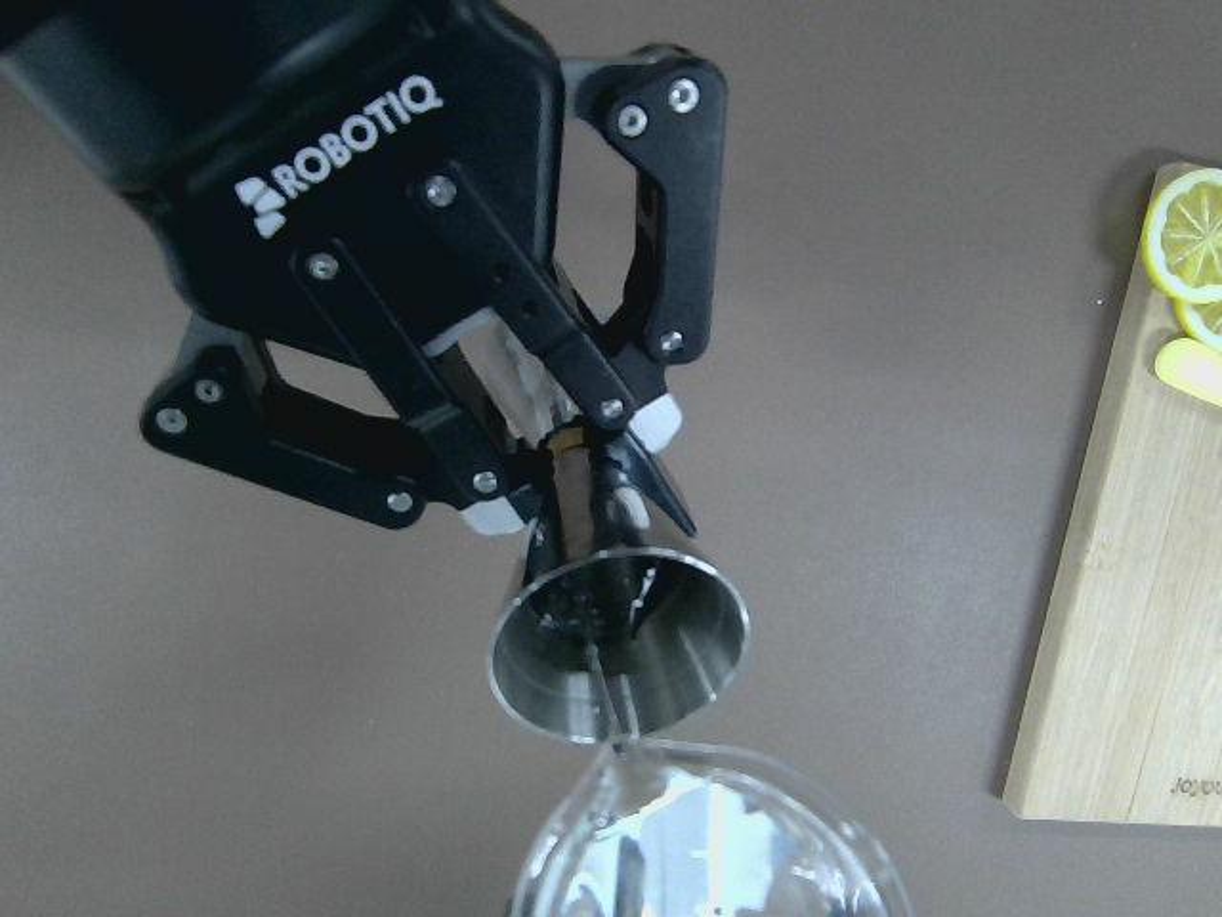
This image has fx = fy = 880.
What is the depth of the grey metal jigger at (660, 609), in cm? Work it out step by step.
Actual size ≈ 4.4 cm
Opposite edges: (523, 562), (745, 639)
Apparent size = √((745 − 523)² + (639 − 562)²) = 235 px
Depth = focal length × actual size / apparent size = 880 × 4.4 / 235 = 16.5 cm
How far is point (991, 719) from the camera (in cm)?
46.1
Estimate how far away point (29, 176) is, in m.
0.346
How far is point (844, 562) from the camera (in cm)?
43.1
